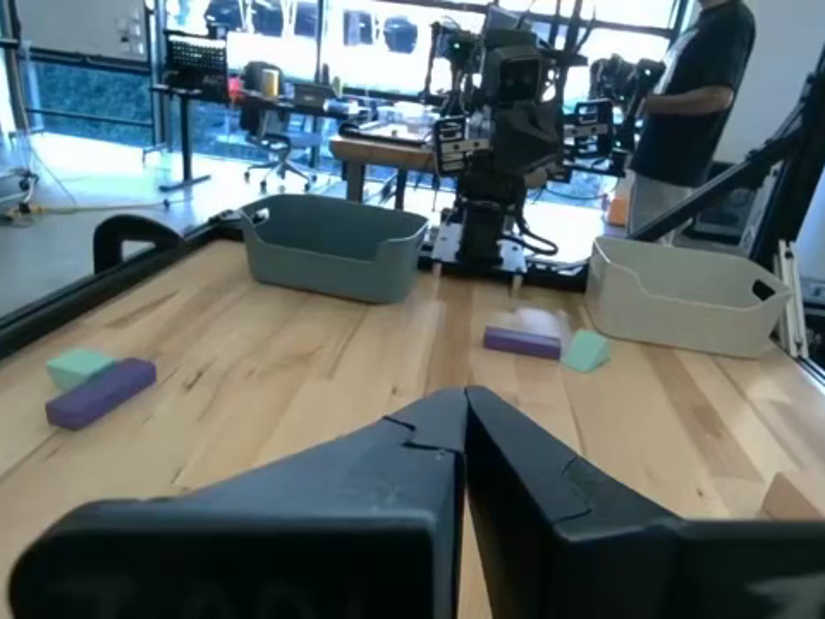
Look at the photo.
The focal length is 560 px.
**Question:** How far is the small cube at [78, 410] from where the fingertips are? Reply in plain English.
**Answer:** Something like 33.7 centimetres.

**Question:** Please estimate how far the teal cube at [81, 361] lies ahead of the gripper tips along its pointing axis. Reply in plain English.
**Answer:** Estimated 27.0 centimetres.

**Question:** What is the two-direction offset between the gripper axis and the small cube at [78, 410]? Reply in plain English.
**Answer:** It's 22.5 centimetres to the left and 12.4 centimetres down.

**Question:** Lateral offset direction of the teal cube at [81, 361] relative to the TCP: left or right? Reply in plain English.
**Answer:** Looks like left.

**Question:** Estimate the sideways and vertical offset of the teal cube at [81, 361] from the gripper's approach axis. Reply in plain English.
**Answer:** Aligning the claw with the teal cube at [81, 361] in the tool frame takes 25.0 centimetres to the left and 11.4 centimetres down.

